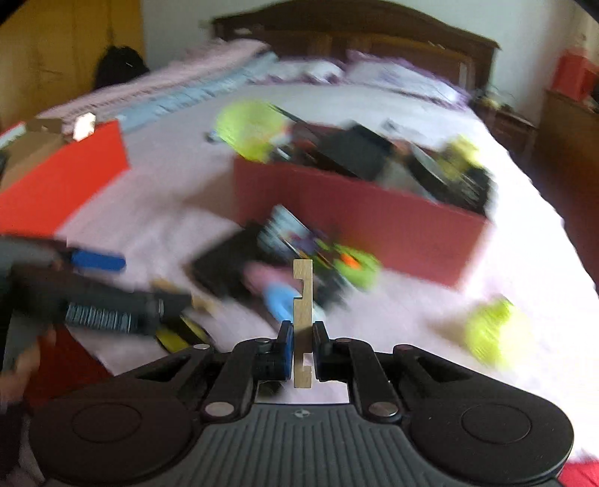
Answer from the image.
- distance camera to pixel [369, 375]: 0.072 meters
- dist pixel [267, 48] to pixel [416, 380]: 2.081 meters
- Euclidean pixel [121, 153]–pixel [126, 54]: 2.352 meters
